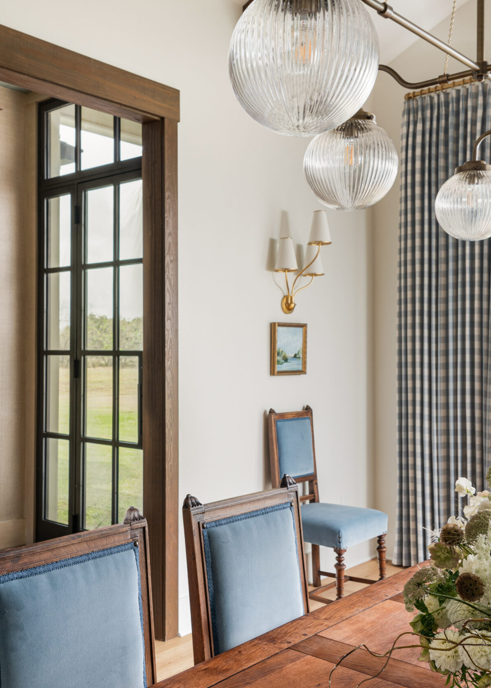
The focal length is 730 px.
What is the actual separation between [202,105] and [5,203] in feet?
6.22

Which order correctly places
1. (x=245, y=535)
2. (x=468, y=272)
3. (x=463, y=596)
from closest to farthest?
(x=463, y=596)
(x=245, y=535)
(x=468, y=272)

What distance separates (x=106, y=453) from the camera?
13.6 feet

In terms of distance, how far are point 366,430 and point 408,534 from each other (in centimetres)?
67

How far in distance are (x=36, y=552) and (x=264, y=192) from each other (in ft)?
9.12

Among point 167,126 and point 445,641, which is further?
point 167,126

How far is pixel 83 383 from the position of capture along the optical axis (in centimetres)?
442

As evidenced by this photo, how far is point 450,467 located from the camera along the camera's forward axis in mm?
4294

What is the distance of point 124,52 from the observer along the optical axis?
122 inches

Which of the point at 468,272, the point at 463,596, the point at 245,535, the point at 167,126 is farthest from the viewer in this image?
the point at 468,272

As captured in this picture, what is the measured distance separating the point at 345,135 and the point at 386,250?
9.68 ft

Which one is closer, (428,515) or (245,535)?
(245,535)

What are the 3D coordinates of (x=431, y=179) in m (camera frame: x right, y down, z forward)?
(1.09, -0.97, 4.34)

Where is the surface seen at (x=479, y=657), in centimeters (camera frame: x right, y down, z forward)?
(34, 46, 112)

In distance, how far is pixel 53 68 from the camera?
2.77 m

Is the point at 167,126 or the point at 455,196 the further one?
the point at 167,126

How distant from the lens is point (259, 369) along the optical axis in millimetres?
3871

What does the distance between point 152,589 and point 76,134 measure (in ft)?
8.82

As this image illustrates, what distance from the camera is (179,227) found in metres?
3.37

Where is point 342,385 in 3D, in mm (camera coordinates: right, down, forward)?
(592, 251, 4542)

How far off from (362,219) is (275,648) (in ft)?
11.5

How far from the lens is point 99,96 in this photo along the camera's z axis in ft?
9.75

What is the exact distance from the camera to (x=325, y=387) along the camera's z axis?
439 cm
